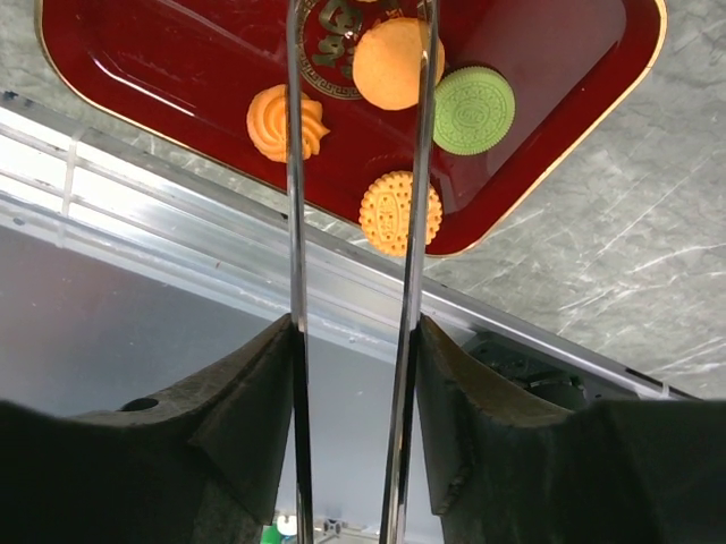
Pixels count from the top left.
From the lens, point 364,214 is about 0.250 m away.
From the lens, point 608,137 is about 0.243 m away.
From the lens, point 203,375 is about 0.093 m away.
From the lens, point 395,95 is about 0.217 m away.
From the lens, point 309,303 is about 0.337 m away.
